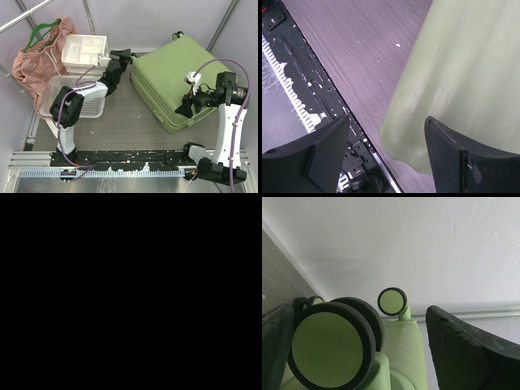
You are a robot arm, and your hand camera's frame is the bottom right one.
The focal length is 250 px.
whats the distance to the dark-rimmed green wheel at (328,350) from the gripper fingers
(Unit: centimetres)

approximately 3.0 centimetres

